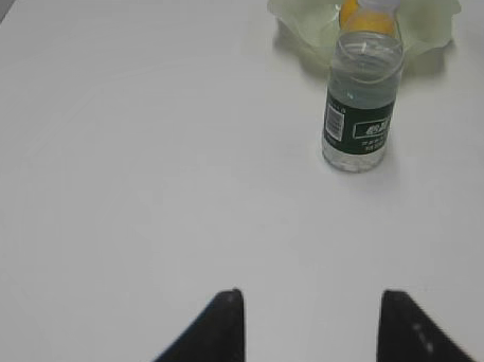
Is the gripper currently to the right of the bottle near (x=365, y=72), so that it must move left? Yes or no? -> No.
How far must you still advance to be level with the bottle near (x=365, y=72)? -> 30.4 cm.
In the wrist camera's image, what's the vertical gap between the bottle near (x=365, y=72) and the gripper's pointing direction? -> 1.6 cm up.
